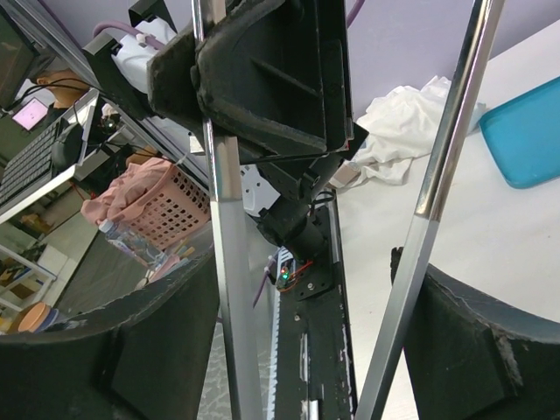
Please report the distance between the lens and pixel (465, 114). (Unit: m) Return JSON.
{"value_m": 0.098}
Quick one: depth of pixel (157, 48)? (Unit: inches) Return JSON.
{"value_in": 14.4}
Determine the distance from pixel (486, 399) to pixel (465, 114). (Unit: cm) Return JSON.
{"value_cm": 6.9}
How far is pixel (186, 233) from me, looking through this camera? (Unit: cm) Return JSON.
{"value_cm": 102.3}
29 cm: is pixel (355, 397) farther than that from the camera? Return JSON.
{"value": true}
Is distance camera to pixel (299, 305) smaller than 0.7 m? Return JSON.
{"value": true}
